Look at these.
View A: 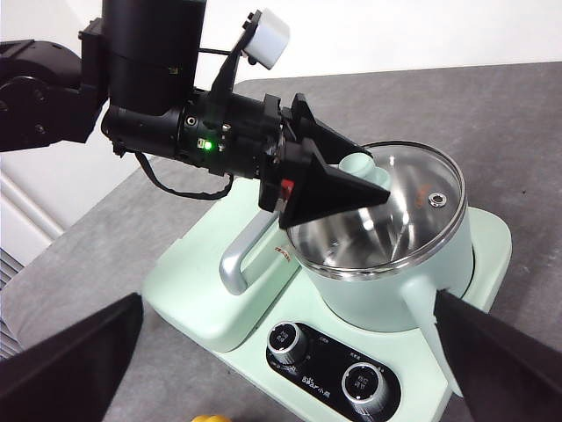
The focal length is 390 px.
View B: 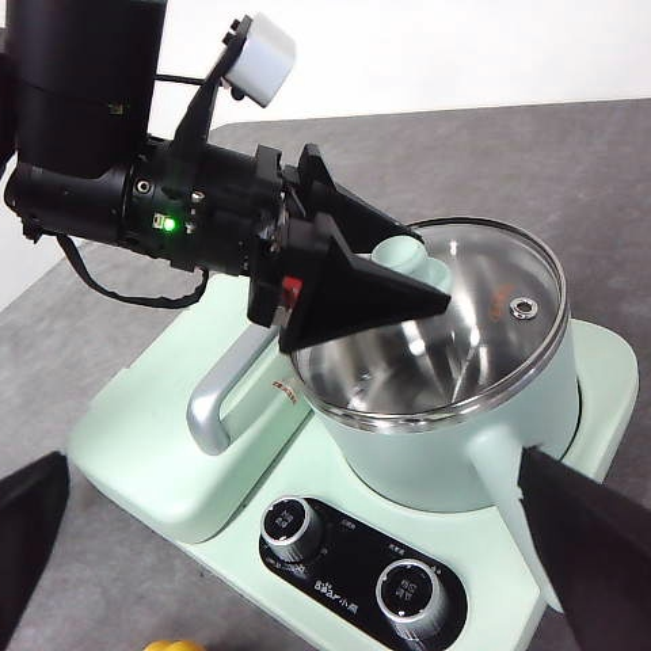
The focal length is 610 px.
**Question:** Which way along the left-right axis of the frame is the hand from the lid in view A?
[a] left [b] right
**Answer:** [a] left

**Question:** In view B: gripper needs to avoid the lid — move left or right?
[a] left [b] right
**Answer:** [a] left

